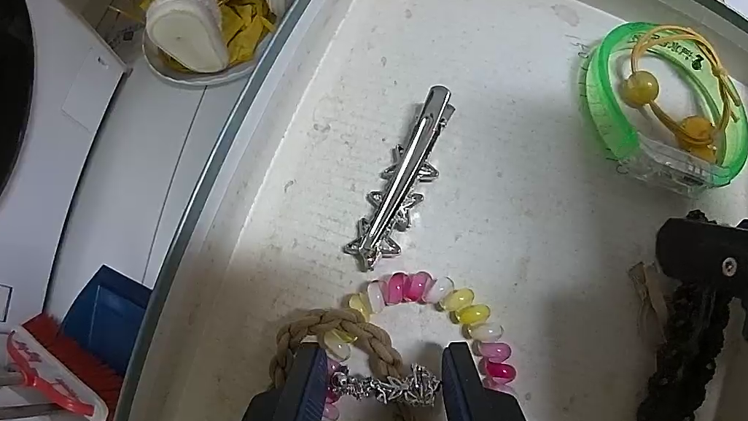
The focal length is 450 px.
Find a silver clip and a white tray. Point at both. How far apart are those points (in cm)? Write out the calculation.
Silver clip: at (410, 168), depth ≈ 14.9 cm
White tray: at (474, 0), depth ≈ 17.2 cm
Difference in the image plane ≈ 8.5 cm
Depth difference = 17.2 − 14.9 = 2.3 cm
Distance = √(difference in the image plane² + depth difference²) = √(8.5² + 2.3²) = 8.8 cm
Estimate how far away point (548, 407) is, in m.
0.133
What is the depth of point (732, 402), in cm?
13.1
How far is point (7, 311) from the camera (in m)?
0.590
